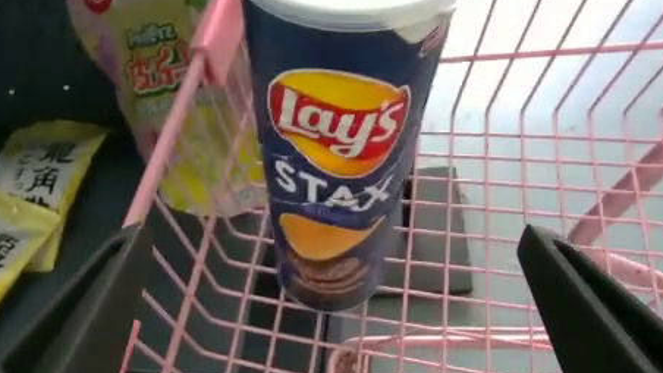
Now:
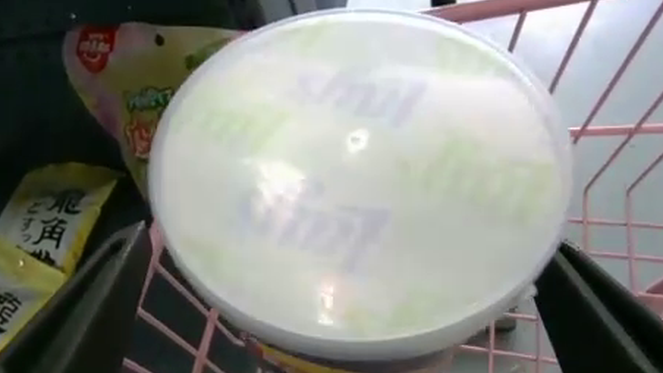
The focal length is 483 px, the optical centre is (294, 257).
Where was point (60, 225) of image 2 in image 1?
[53, 173]
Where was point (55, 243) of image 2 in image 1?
[48, 189]
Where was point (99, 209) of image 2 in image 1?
[89, 159]
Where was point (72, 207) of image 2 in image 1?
[64, 157]
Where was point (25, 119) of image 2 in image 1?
[18, 73]
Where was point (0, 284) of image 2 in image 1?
out of view
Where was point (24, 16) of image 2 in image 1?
out of view
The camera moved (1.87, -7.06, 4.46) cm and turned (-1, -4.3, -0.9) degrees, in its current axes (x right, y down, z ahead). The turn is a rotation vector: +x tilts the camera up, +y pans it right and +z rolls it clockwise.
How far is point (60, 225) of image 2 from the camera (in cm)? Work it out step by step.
In image 1: (53, 173)
Lens distortion: small
With the camera's turn undone = (53, 173) rotated by (1, 4.3, 0.9) degrees = (97, 164)
Shift in y = 164 − 225 = -61 px
Pixels from centre = 164 − 257 = -93 px
Depth = (focal length × move down − pixels from centre × move ahead) ÷ shift = (483 × (-7.06) − (-93) × 4.46) ÷ (-61) = (-3409.98 − (-414.78)) ÷ (-61) = -2995.2 ÷ (-61) = 49.1 cm
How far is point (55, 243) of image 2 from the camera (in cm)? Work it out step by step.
In image 1: (48, 189)
Lens distortion: small
With the camera's turn undone = (48, 189) rotated by (1, 4.3, 0.9) degrees = (93, 179)
Shift in y = 179 − 243 = -64 px
Pixels from centre = 179 − 257 = -78 px
Depth = (focal length × move down − pixels from centre × move ahead) ÷ shift = (483 × (-7.06) − (-78) × 4.46) ÷ (-64) = (-3409.98 − (-347.88)) ÷ (-64) = -3062.1 ÷ (-64) = 47.8 cm
